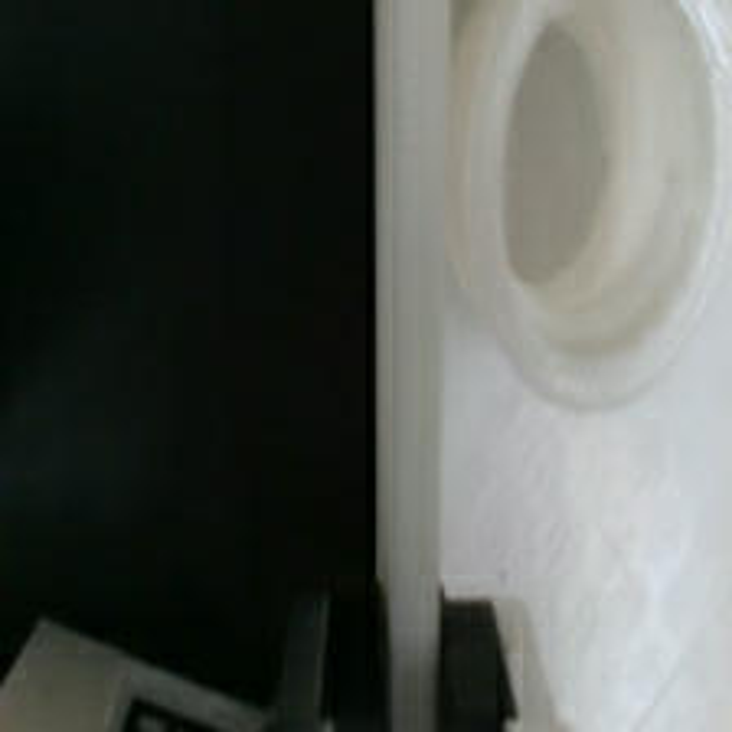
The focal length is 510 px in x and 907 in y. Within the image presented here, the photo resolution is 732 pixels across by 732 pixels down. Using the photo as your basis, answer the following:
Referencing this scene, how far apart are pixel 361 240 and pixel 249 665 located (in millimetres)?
57

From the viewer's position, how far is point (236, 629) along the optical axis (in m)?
0.110

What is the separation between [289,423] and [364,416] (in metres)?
0.015

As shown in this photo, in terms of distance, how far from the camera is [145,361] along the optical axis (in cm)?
10.0

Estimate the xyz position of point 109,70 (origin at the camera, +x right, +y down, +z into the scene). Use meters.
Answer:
(-0.047, -0.029, 0.092)

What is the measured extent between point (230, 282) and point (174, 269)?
0.010 m

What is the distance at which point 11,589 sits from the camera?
106 mm

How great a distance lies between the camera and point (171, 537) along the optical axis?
0.348 ft

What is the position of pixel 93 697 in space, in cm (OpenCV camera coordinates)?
(-5.3, 3.6, 9.9)

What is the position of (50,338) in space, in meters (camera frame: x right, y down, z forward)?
(-0.061, -0.002, 0.099)

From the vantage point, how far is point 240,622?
0.110 m

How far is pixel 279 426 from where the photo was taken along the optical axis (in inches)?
4.08

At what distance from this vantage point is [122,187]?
95mm

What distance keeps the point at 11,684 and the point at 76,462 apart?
0.98 inches

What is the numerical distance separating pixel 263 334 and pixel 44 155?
4.3 cm

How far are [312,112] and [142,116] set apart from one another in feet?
0.100

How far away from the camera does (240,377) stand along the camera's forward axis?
102 millimetres

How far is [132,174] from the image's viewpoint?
95mm
